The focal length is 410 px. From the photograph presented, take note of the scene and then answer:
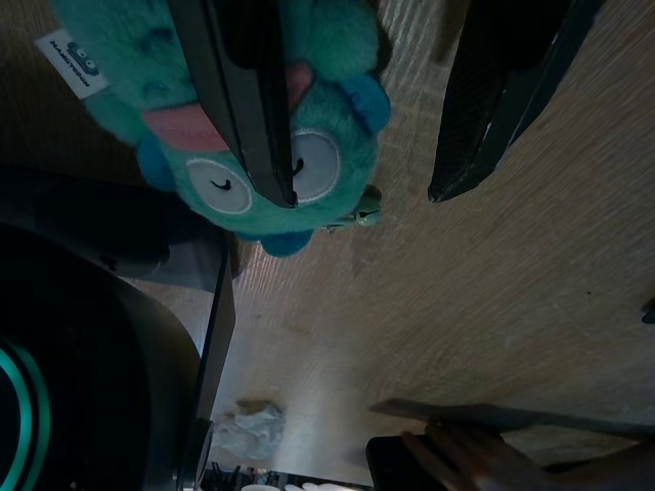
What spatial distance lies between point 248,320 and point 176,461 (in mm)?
142

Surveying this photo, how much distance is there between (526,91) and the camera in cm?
7.1

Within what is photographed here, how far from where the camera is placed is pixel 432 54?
0.415ft

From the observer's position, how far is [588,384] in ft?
1.03

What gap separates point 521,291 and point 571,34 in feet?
0.60

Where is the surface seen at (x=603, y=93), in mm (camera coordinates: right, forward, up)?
(88, 132, 52)

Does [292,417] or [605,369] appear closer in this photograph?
[605,369]

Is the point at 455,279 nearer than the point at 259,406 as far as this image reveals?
Yes

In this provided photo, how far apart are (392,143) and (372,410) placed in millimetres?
326

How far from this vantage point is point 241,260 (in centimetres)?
22.6

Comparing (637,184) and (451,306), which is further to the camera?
(451,306)

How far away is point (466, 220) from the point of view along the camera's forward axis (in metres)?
0.18

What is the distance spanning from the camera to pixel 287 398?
0.41m

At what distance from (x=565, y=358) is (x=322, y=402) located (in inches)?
8.74

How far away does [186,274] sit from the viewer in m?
0.23

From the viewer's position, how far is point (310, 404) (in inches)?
16.40

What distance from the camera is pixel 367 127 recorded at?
0.12 meters

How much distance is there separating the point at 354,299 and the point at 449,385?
15.2cm

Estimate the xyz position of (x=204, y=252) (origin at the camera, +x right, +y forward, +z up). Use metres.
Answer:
(-0.063, 0.210, 0.001)

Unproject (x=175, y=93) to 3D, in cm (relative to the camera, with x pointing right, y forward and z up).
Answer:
(-3.8, 10.0, 4.0)

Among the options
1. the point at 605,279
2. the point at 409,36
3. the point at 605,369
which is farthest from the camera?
the point at 605,369

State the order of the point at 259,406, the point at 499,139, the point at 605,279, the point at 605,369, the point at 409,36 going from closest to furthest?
1. the point at 499,139
2. the point at 409,36
3. the point at 605,279
4. the point at 605,369
5. the point at 259,406

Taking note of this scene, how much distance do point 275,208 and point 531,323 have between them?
0.20m
